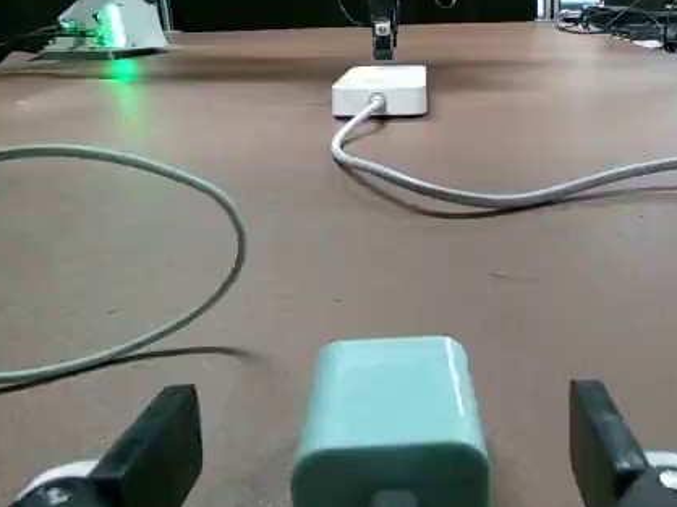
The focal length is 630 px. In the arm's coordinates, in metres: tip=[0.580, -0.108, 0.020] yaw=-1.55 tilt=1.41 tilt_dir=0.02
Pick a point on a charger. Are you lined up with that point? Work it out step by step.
Charger: pixel (392, 425)
Going straight down, the gripper lands at: (390, 385)
Error right in the image ≈ 0.002 m
Error up in the image ≈ -0.018 m
Image right, in the arm's axes = (cos(yaw), sin(yaw)) = (cos(-1.55), sin(-1.55)) = (0.021, -1.000)
Image up, in the arm's axes = (-sin(yaw), cos(yaw)) = (1.000, 0.021)
Move = error right * image right + error up * image up = 0.002 * (0.021, -1.000) + (-0.018) * (1.000, 0.021) = (-0.018, -0.002) m
Goal = tip + move = (0.580, -0.108) + (-0.018, -0.002) = (0.562, -0.110) m
Distance to move = sqrt((-0.018)^2 + (-0.002)^2) = 0.018 m
Lined up (within 0.02 m)? 0.018 < 0.02, so yes
